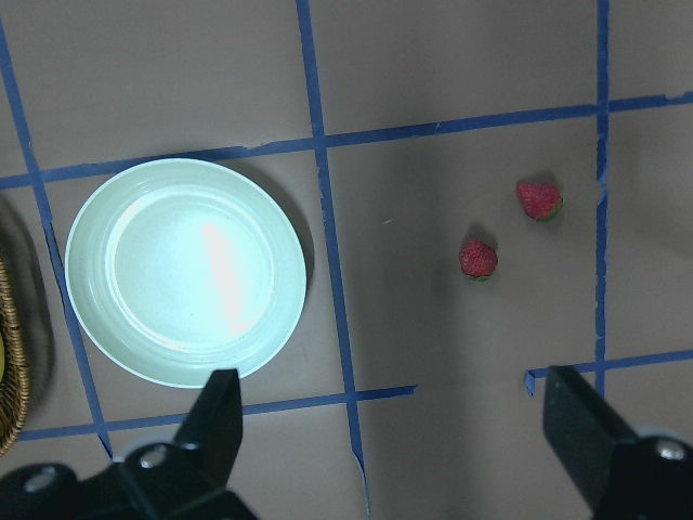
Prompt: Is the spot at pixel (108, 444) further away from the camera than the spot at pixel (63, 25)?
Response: Yes

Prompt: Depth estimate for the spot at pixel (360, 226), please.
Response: Approx. 17.3 inches

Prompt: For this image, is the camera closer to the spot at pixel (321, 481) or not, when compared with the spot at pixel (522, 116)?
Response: No

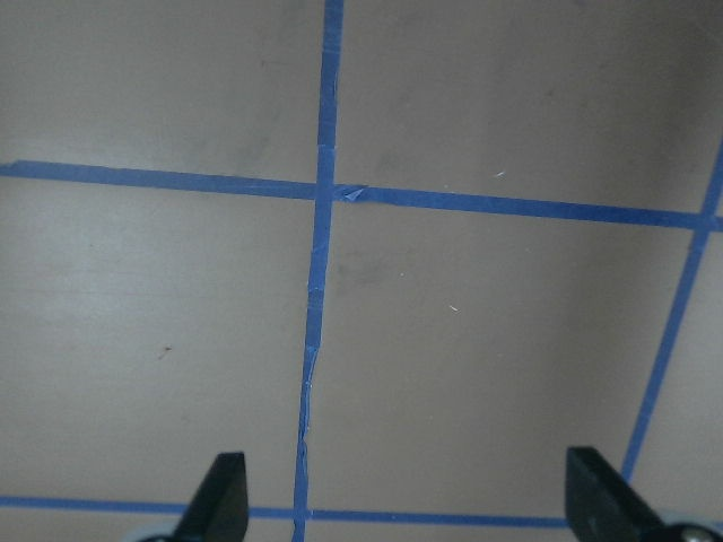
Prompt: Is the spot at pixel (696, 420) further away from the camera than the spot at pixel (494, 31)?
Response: Yes

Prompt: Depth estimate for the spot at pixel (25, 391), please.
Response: Approx. 13.4 inches

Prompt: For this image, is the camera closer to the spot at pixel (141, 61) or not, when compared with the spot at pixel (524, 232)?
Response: Yes

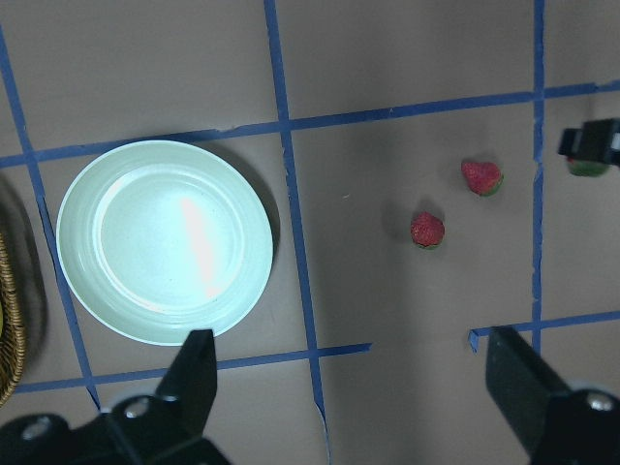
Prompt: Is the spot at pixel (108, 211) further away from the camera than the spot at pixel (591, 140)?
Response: Yes

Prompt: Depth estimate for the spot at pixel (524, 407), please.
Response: Approx. 4.7 inches

